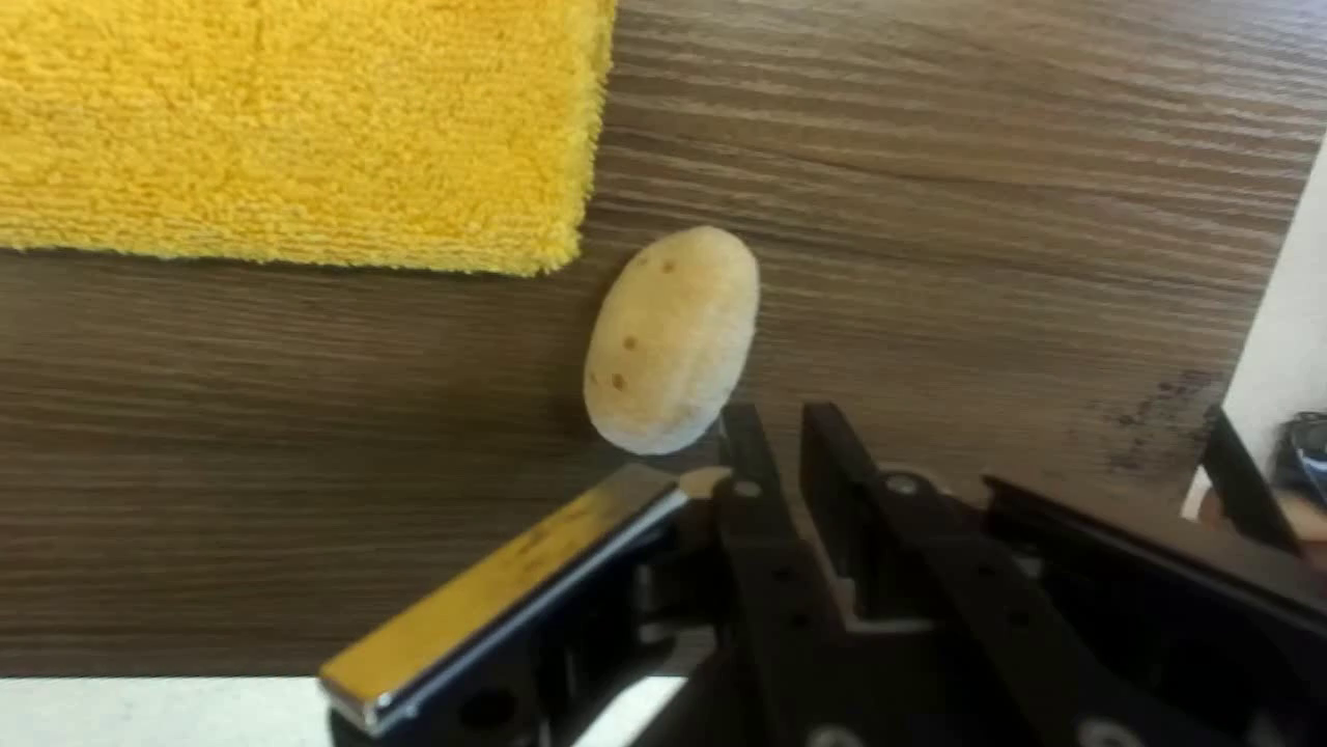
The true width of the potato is 40 mm.
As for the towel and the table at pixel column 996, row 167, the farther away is the table.
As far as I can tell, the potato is 187 mm from the camera.
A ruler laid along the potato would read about 63 mm.
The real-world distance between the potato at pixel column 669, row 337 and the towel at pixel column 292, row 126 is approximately 98 mm.
